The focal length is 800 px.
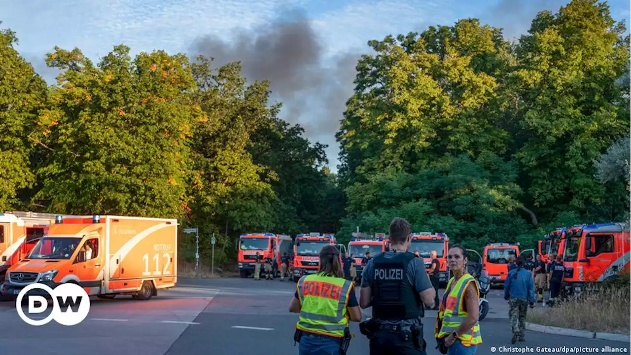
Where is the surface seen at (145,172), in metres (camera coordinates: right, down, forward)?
(-9.40, -0.26, 44.31)

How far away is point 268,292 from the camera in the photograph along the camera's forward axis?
107ft

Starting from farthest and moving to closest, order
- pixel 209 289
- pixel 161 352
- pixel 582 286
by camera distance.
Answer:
pixel 209 289, pixel 582 286, pixel 161 352

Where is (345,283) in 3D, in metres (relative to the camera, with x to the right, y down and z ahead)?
(0.27, 0.95, 7.22)

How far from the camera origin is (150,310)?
21828mm

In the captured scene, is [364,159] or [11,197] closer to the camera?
[11,197]

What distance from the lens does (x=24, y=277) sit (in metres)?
22.7

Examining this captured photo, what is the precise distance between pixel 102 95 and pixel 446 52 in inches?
954

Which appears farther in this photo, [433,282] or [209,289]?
[209,289]

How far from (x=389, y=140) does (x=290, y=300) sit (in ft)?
90.8

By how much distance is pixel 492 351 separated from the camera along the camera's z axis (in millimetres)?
14312

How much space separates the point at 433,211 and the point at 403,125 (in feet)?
19.9

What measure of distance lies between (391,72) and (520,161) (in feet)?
34.1

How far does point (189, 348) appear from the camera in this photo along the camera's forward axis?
13.9 metres

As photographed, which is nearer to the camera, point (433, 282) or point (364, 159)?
point (433, 282)

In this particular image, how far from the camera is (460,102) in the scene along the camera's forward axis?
2144 inches

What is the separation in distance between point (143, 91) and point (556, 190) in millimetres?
26028

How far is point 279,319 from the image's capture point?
66.3ft

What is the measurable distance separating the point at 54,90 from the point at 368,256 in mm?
22111

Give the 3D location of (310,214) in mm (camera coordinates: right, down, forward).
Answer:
(-462, 3276, 71438)

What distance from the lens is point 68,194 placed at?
44.2 m

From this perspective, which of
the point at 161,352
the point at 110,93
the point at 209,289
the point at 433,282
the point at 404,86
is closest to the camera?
the point at 161,352

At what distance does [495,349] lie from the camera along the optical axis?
1462cm
